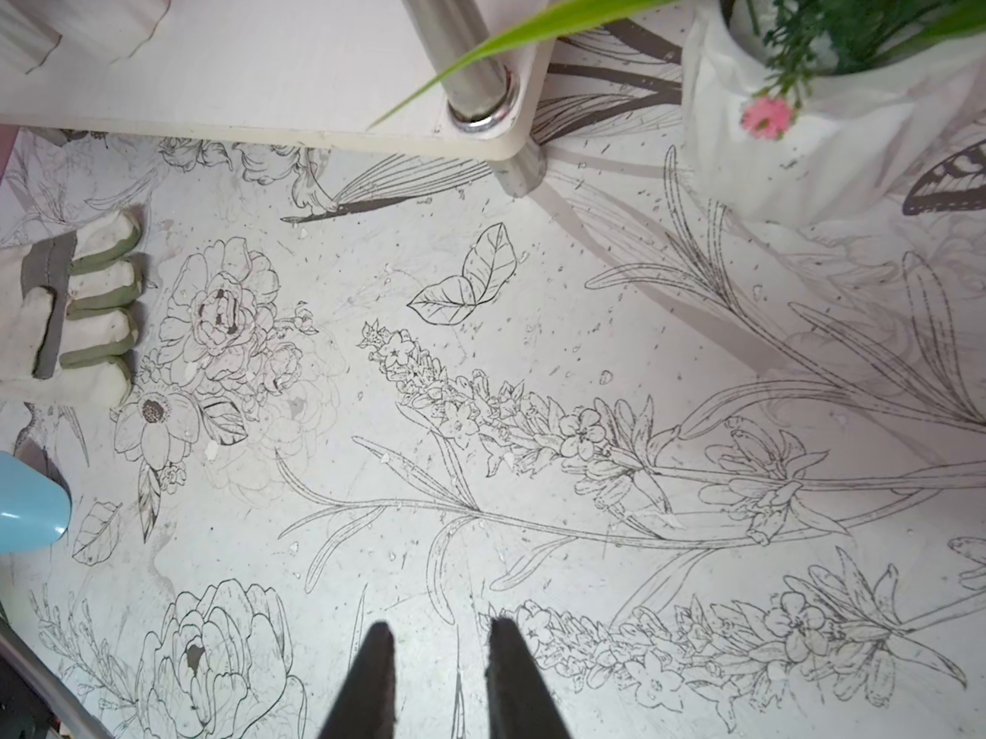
Is the separation between the blue scoop at pixel [13, 506] and the tool tip below 30 inches?
yep
